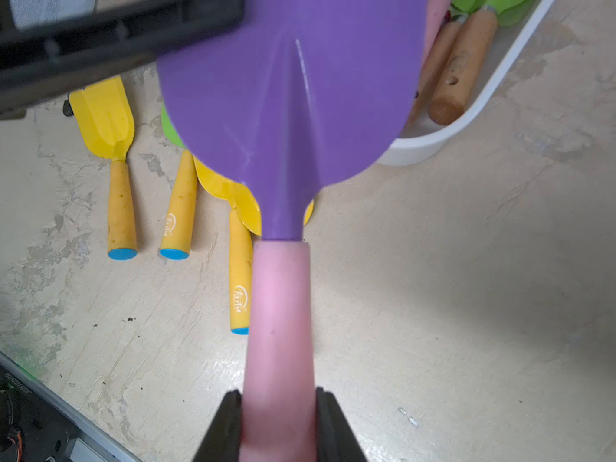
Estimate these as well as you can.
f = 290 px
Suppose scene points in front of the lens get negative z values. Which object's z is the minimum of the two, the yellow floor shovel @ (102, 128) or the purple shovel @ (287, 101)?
the yellow floor shovel
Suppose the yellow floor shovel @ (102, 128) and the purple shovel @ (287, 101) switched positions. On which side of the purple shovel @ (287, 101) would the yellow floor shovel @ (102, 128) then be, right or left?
right
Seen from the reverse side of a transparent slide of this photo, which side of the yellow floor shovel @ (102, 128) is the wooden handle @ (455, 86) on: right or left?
left
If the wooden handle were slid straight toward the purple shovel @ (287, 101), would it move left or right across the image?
left
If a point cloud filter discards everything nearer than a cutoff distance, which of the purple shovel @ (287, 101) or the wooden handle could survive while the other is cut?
the wooden handle
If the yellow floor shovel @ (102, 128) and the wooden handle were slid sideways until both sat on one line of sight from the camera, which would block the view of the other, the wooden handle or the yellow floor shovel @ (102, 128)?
the wooden handle
